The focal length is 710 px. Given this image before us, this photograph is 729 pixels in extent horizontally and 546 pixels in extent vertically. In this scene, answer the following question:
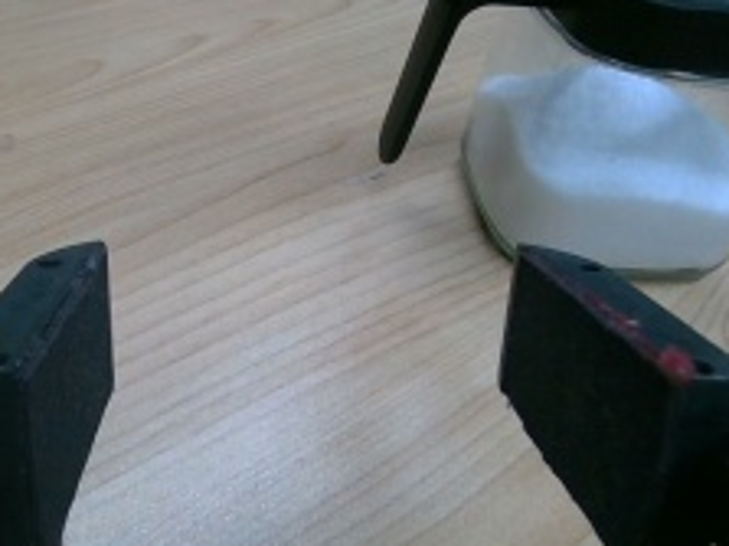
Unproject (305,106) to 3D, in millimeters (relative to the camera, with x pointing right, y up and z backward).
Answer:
(-23, 63, -267)

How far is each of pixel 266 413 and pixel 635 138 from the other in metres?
0.119

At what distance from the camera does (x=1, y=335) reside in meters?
0.070

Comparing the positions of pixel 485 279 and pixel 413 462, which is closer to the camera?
pixel 413 462

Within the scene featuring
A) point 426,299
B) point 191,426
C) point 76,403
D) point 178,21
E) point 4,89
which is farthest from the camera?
point 178,21

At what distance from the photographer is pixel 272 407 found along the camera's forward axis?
6.52 inches

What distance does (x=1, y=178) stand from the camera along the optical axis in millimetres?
206

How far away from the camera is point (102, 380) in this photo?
93 mm

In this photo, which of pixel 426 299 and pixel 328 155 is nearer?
pixel 426 299

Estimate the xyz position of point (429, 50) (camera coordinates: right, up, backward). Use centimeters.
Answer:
(1.7, 5.9, -19.2)

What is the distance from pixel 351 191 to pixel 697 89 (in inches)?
3.86

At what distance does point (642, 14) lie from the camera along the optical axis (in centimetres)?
16.5

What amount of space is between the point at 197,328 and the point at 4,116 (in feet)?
0.393

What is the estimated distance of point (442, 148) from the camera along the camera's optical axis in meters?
0.261

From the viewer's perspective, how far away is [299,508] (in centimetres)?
14.9

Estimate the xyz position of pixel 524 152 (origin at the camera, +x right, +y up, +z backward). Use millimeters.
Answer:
(43, 33, -203)

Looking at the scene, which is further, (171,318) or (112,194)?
(112,194)

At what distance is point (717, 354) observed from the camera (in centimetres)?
7.7

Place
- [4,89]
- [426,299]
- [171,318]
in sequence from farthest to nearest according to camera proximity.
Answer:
[4,89], [426,299], [171,318]

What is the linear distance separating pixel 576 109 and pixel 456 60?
13.1 cm

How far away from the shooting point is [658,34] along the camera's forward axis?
0.167 metres

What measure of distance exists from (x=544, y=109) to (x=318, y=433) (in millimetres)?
105
